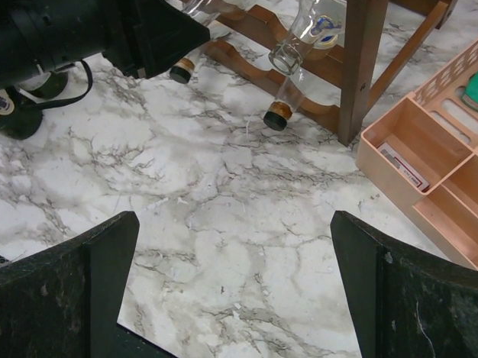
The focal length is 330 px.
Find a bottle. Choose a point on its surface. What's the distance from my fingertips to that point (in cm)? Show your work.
Where the fingertips would meet: pixel (235, 219), depth: about 14.9 cm
Bottle: pixel (46, 86), depth: about 53.3 cm
Forward = object depth - fingertip depth = 53.3 - 14.9 = 38.4 cm
Right of the fingertips: about -32.1 cm
Down from the fingertips: about -16.6 cm
Distance = sqrt(forward^2 + right^2 + down^2) = sqrt(38.4^2 + (-32.1)^2 + (-16.6)^2) = 52.7 cm
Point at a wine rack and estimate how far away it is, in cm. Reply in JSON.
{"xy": [345, 68], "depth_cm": 27.2}
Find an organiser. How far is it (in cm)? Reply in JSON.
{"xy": [475, 199], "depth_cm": 35.0}
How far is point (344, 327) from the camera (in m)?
0.361
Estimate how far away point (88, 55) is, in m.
0.261
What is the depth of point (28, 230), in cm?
49.4
